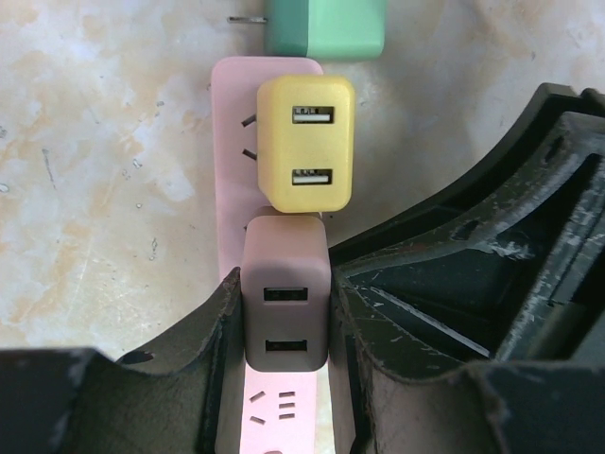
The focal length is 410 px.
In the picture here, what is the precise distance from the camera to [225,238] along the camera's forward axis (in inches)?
6.61

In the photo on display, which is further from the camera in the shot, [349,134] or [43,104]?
[43,104]

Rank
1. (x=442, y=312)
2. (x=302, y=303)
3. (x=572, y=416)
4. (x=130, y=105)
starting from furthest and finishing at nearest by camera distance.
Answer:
(x=130, y=105), (x=442, y=312), (x=302, y=303), (x=572, y=416)

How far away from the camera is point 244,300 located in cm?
11.6

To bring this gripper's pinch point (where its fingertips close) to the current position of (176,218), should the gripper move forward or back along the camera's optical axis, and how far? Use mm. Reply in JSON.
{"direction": "forward", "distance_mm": 40}

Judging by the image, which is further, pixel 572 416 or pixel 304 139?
pixel 304 139

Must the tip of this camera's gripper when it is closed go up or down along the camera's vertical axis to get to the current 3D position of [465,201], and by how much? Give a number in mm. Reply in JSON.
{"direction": "up", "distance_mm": 29}

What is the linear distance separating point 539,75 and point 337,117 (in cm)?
14.4

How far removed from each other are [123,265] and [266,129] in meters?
0.11

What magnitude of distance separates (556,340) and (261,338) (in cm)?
8.9

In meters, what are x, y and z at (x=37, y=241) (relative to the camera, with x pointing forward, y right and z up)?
(0.180, -0.121, -0.007)

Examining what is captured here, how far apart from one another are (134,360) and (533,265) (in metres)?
0.11

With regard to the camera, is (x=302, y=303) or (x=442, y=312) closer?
(x=302, y=303)

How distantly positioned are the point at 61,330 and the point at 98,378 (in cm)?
19.4

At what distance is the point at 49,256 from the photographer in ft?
0.60

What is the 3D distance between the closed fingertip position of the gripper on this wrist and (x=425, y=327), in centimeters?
5.3

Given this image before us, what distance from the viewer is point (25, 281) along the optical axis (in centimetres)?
18.4

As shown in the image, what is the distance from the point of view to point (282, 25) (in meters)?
0.15

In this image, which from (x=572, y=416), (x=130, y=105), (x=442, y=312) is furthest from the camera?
(x=130, y=105)

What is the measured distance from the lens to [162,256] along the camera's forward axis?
0.634 feet

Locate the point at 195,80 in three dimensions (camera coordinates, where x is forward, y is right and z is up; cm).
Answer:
(17.5, -4.7, 6.3)

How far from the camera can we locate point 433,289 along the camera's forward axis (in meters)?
0.15

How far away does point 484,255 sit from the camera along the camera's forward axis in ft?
0.44

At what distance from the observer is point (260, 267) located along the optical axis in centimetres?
11.3

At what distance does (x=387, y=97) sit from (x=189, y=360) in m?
0.16

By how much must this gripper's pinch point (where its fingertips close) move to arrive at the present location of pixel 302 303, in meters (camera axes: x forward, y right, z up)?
(-0.032, 0.005, -0.003)

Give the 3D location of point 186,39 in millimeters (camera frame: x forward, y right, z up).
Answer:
(170, -49, 79)
